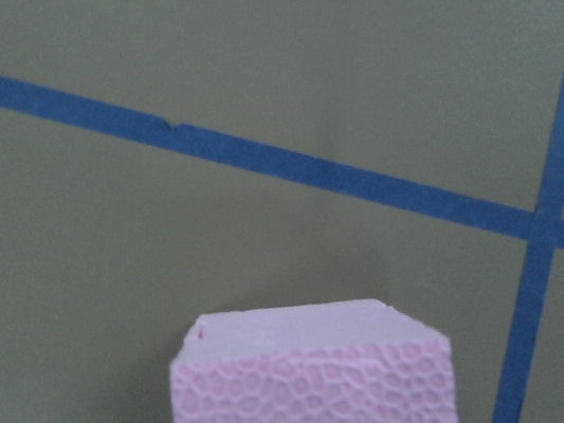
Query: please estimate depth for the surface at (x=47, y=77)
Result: Roughly 0.161 meters
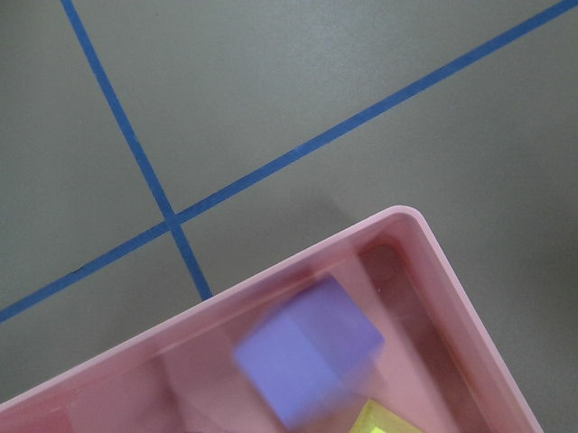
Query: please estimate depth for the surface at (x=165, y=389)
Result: Roughly 0.337 meters
